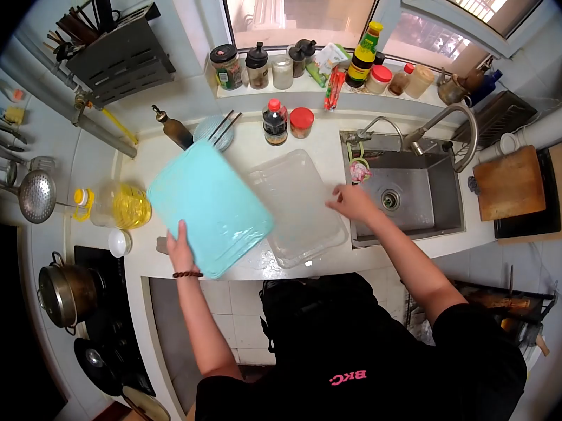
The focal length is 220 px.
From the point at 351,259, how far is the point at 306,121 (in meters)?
0.49

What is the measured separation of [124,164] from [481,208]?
170.4 cm

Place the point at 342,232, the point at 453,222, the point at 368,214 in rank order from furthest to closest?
1. the point at 453,222
2. the point at 342,232
3. the point at 368,214

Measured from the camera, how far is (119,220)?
0.66 metres

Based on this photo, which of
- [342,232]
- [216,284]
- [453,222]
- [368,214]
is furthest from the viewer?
[216,284]

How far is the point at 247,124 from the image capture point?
2.577 ft

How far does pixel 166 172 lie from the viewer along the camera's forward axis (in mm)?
473

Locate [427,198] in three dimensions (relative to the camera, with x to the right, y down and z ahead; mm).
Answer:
(763, -57, 940)

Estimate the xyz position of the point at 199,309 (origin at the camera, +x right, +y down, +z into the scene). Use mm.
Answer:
(-177, 213, 406)

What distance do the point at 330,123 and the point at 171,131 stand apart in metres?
0.57

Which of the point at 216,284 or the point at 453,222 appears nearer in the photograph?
the point at 453,222

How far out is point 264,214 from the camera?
480mm

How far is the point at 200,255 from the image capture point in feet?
1.53

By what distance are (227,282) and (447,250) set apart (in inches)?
52.49

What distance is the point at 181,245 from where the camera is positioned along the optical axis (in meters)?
0.45

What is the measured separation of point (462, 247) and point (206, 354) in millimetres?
1046

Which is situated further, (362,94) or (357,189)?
(362,94)

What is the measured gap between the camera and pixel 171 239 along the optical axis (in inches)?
17.95

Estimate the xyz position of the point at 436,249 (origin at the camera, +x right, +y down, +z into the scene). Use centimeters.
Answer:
(65.9, 17.4, 73.7)

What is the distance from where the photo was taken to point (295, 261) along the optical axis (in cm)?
59.7

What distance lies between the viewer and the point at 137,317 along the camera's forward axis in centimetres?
70.1

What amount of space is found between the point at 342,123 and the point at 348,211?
43.3 cm
